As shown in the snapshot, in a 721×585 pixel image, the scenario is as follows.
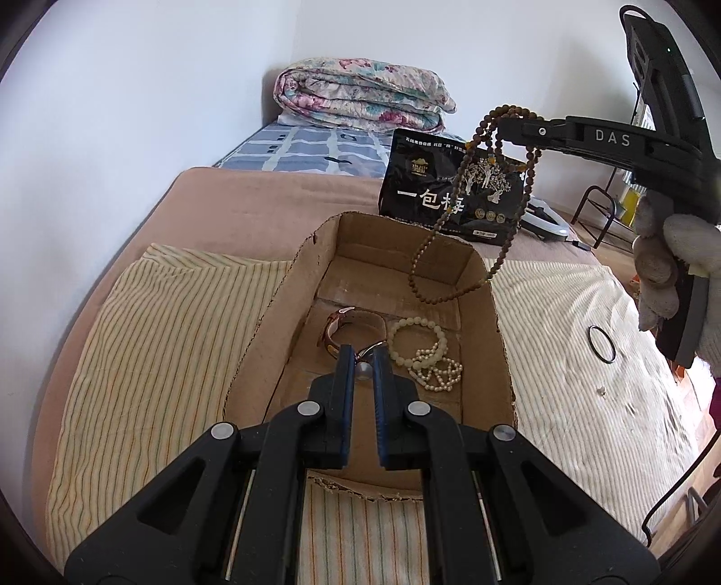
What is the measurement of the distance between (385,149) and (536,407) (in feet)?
2.720

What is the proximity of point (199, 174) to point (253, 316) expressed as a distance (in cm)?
38.1

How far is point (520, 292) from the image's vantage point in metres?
0.348

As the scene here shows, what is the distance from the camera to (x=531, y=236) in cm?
50.5

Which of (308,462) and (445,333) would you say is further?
(445,333)

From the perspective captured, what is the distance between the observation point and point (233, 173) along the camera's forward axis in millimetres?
483

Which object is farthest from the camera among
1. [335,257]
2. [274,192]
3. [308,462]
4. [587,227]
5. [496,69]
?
[587,227]

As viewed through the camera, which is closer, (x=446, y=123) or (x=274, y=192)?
(x=274, y=192)

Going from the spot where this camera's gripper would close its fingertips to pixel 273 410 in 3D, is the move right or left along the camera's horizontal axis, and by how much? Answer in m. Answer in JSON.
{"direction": "left", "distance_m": 0.065}

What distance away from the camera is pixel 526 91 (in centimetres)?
121.9

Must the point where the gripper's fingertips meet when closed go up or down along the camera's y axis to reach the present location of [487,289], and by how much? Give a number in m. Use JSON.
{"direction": "up", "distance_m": 0.029}

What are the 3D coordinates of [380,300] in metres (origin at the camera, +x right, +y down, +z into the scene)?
(0.019, 0.018, 0.288)

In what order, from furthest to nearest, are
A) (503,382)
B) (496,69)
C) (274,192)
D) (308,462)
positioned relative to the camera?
(496,69) → (274,192) → (503,382) → (308,462)

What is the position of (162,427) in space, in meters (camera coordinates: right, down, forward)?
(-0.155, 0.112, 0.153)

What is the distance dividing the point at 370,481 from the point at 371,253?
243mm

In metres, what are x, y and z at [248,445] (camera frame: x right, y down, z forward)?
(-0.032, 0.045, 0.064)

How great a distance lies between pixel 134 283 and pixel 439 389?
0.344 meters

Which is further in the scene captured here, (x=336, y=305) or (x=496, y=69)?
(x=496, y=69)

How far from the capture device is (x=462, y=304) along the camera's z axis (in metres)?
0.292

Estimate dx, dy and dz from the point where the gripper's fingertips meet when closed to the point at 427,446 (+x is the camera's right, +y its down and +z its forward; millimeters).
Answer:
(18, 10, -65)

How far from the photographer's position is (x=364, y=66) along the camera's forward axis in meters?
0.826

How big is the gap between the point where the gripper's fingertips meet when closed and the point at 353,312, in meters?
0.126

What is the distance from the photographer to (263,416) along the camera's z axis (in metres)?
0.177

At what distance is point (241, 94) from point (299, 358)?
2.727 feet

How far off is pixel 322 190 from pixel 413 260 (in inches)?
9.87

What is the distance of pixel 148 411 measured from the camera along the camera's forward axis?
0.519 feet

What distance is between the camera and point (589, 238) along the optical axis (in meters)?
1.508
